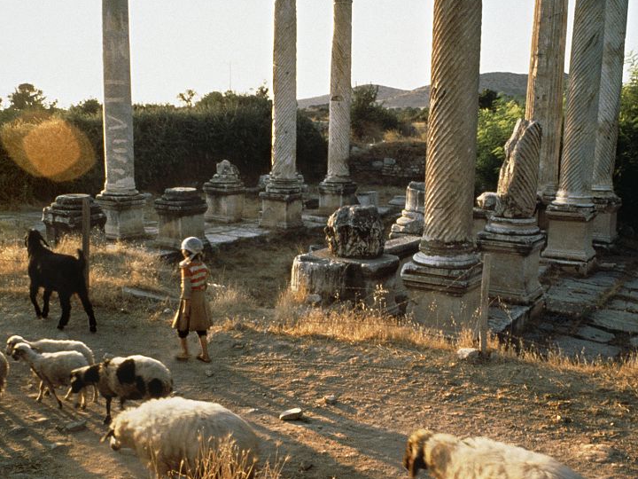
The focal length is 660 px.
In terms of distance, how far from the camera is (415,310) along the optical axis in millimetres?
8110

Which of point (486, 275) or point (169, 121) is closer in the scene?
point (486, 275)

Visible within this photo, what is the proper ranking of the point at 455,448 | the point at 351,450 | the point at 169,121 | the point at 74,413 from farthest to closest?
the point at 169,121 > the point at 74,413 > the point at 351,450 > the point at 455,448

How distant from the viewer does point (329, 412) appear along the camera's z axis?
517 cm

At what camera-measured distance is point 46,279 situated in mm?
7642

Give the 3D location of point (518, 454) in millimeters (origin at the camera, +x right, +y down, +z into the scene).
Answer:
(957, 1029, 3103)

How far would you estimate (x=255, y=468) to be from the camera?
369 centimetres

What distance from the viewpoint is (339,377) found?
19.5ft

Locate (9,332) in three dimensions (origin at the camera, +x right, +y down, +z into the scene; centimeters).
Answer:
(-353, 106, 754)

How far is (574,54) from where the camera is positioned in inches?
501

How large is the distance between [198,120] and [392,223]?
400 inches

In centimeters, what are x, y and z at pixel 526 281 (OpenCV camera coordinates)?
(301, 61, 941)

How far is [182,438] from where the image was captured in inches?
143

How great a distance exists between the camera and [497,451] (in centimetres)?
319

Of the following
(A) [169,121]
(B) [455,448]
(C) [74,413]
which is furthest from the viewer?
(A) [169,121]

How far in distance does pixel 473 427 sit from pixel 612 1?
1346cm

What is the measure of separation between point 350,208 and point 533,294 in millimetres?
3002

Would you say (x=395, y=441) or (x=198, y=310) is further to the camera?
(x=198, y=310)

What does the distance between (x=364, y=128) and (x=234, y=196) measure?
15479 mm

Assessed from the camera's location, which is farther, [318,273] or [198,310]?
[318,273]

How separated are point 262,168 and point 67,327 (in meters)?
19.5

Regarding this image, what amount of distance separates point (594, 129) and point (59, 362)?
1119 centimetres

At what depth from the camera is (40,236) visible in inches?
303
